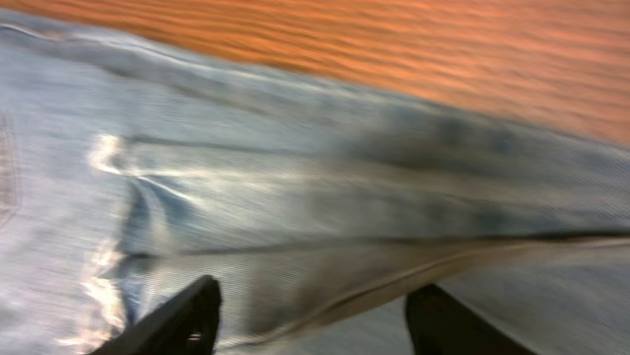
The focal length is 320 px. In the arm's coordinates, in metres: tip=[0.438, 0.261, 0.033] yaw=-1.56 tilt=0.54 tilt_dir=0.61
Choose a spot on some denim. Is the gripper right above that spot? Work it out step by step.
Denim: pixel (325, 190)
Spot straight below the gripper: (344, 259)
Gap right in the picture ≈ -0.009 m
Gap up in the picture ≈ 0.029 m
Picture right, in the arm's axes = (cos(yaw), sin(yaw)) = (cos(-1.56), sin(-1.56)) = (0.011, -1.000)
Picture up, in the arm's axes = (-sin(yaw), cos(yaw)) = (1.000, 0.011)
Move = gap right × picture right + gap up × picture up = -0.009 × (0.011, -1.000) + 0.029 × (1.000, 0.011) = (0.029, 0.009) m
Target = tip + move = (0.438, 0.261) + (0.029, 0.009) = (0.467, 0.270) m
Length of the move = √(0.029² + 0.009²) = 0.030 m
Lined up (within 0.02 m)? 0.030 ≥ 0.02, so no
